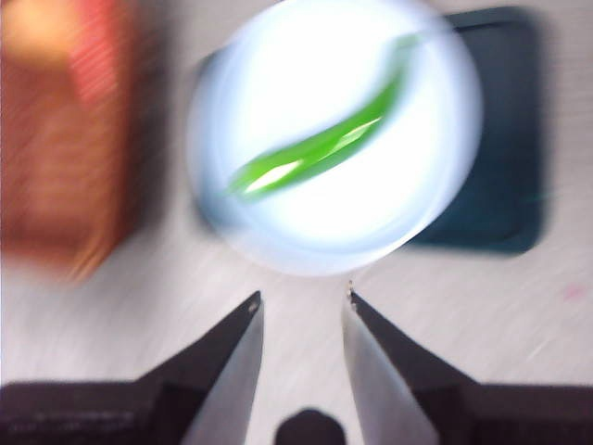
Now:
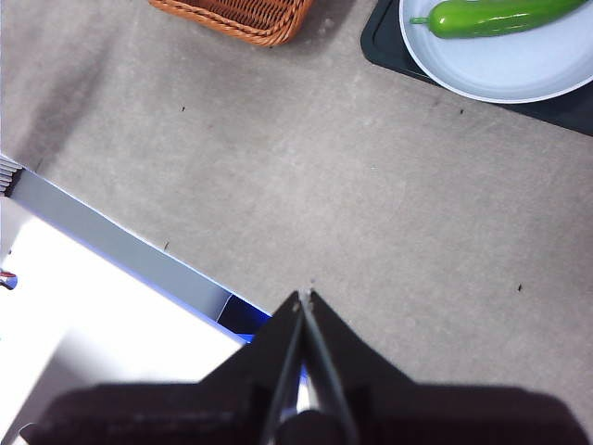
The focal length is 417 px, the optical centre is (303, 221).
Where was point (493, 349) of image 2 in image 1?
out of view
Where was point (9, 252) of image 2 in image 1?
out of view
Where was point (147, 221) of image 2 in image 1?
out of view
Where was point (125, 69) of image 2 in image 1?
out of view
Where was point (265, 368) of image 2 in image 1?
on the gripper
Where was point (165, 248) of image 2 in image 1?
out of view
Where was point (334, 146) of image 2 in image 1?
hidden
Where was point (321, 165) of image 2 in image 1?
hidden
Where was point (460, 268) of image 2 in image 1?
out of view
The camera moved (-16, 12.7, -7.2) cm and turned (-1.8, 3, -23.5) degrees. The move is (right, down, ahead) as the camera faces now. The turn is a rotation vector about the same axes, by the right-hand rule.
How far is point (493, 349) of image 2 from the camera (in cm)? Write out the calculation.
Match in image 1: out of view, so can't triangulate
Depth by eye ≈ 34.6 cm
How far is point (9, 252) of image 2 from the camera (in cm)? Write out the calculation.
Match in image 1: out of view, so can't triangulate
Depth by eye ≈ 53.4 cm
